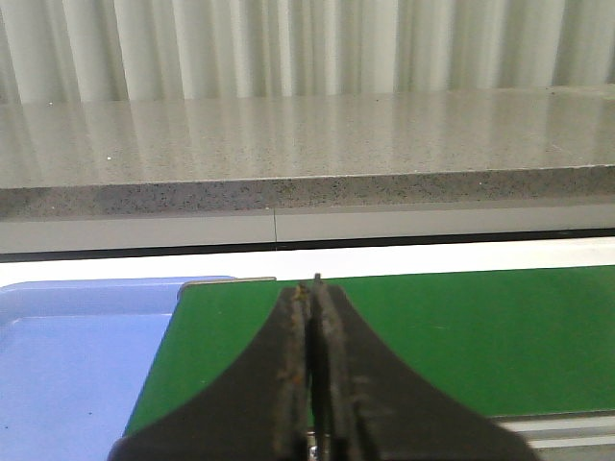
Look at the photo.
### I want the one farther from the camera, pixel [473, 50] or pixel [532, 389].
Pixel [473, 50]

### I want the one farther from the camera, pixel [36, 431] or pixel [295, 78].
Pixel [295, 78]

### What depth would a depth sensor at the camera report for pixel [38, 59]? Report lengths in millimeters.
1025 mm

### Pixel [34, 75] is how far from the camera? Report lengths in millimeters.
1030 mm

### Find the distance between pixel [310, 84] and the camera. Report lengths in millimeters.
1074 mm

